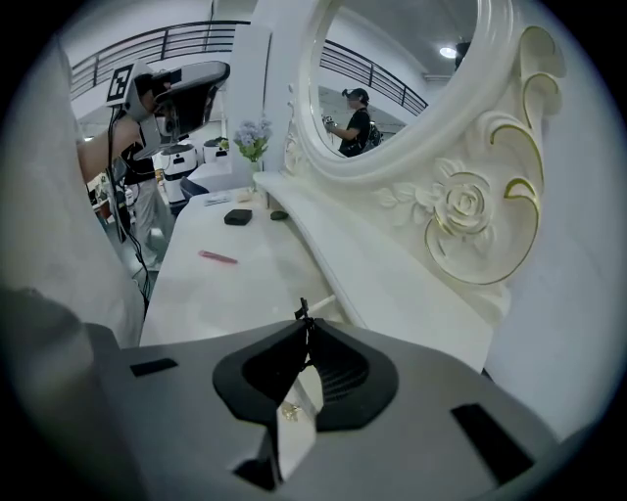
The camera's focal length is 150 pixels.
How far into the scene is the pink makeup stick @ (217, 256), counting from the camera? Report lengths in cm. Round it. Approximately 27 cm.
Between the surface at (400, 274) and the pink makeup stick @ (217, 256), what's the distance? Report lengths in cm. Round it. Approximately 32 cm.
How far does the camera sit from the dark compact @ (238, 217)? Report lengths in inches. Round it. Approximately 15 in.
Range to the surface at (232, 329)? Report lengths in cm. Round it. Approximately 17 cm.
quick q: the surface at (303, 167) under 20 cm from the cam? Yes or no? No.
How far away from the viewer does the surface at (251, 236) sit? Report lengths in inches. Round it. Approximately 13 in.
